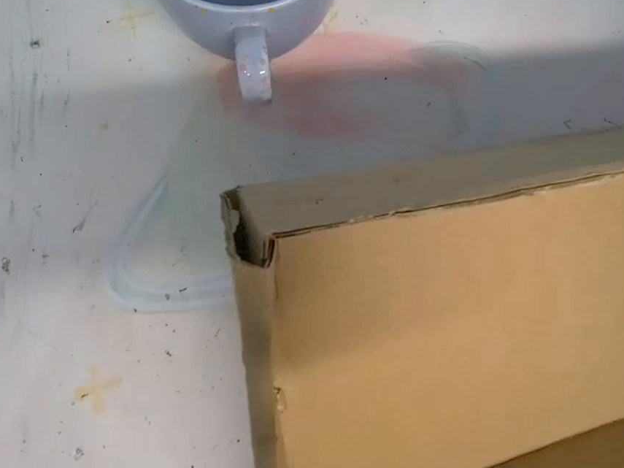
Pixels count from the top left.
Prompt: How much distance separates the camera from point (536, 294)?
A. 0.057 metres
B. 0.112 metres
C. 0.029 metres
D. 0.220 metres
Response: D

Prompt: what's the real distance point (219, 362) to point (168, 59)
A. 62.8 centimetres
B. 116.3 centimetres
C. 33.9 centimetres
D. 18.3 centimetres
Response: D

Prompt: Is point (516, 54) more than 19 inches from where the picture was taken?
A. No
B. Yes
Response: A

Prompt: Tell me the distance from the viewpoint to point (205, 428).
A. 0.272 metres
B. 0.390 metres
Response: A

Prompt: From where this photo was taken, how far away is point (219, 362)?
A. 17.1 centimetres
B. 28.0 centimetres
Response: B

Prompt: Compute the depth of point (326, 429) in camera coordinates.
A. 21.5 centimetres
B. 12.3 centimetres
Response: A

